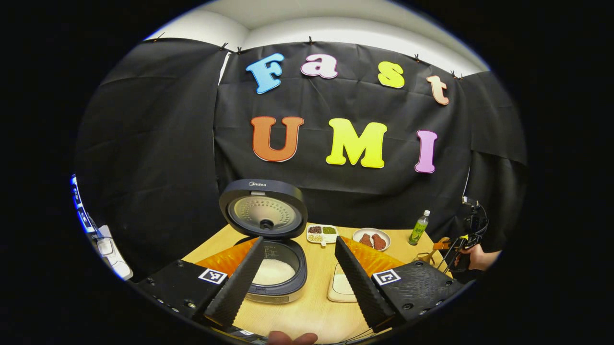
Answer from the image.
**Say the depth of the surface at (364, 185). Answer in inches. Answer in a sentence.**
The distance from the camera to the surface at (364, 185) is 32.3 in.

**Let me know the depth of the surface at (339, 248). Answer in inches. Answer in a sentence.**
The surface at (339, 248) is at a depth of 5.0 in.

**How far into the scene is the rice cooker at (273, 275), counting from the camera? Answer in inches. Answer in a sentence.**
The rice cooker at (273, 275) sits 13.6 in from the camera.

